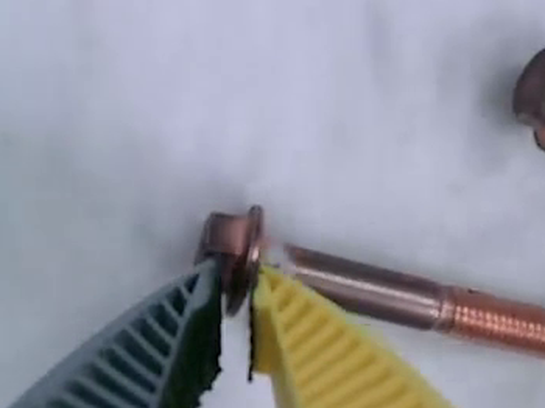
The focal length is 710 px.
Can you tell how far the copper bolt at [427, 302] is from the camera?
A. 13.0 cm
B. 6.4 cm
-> A
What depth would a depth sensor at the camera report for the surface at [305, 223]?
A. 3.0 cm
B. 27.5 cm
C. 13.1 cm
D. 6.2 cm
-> C
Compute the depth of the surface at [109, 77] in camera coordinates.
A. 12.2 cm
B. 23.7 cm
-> A
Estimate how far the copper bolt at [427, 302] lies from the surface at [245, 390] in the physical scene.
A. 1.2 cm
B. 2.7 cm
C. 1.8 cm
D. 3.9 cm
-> D
